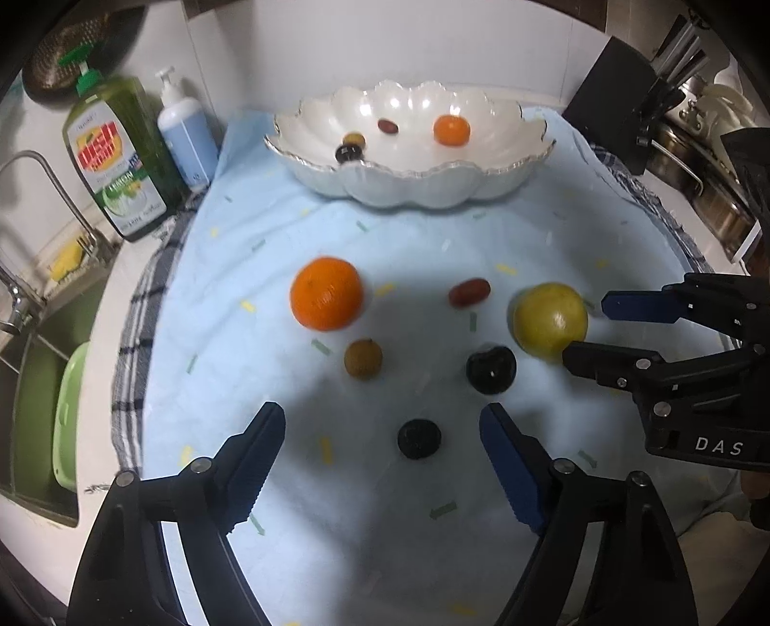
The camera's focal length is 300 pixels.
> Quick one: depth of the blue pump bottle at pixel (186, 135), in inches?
9.2 in.
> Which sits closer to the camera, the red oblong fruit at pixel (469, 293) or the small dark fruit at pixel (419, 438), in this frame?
The small dark fruit.
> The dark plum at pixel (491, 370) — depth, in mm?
145 mm.
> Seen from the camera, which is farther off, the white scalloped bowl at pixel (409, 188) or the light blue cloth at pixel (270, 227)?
The light blue cloth.
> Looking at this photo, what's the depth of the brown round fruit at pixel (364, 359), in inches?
6.2 in.
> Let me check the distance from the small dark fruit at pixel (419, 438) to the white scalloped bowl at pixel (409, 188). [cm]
15.7 cm.
